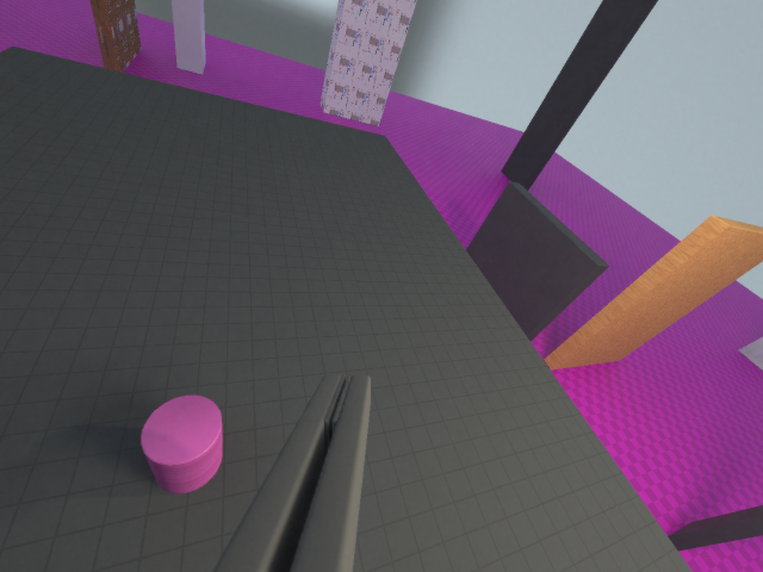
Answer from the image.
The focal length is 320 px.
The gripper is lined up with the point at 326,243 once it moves 5 cm to the left and 7 cm up.
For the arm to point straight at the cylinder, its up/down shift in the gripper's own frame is 3 cm down.
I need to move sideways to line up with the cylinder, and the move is 7 cm to the left.
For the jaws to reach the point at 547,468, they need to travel 13 cm to the right, 10 cm down and 10 cm forward.
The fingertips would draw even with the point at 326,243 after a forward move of 21 cm.
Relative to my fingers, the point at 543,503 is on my right.
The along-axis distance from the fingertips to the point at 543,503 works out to 8 cm.
